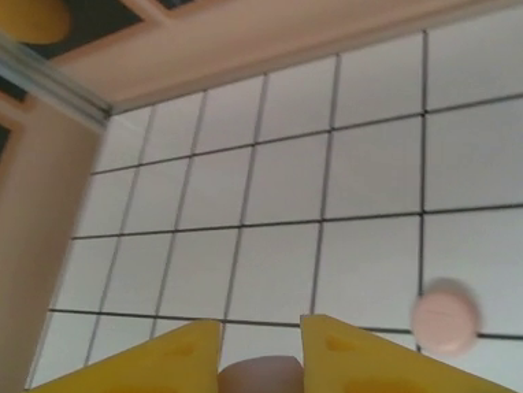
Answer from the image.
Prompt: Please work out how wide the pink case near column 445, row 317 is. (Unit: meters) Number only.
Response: 0.047

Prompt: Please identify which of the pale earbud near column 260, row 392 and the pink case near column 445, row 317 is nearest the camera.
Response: pale earbud

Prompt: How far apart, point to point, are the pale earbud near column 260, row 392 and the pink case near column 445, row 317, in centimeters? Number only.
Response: 34.9

